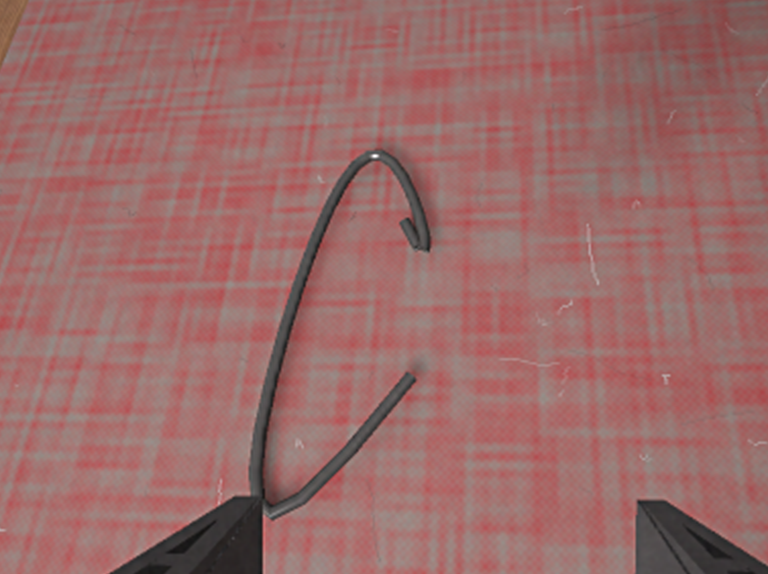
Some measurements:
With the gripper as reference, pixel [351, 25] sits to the left.
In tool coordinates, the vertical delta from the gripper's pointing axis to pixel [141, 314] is 1 in up.
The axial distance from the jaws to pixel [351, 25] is 8 in.
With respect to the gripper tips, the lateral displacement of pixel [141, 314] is 5 in to the left.
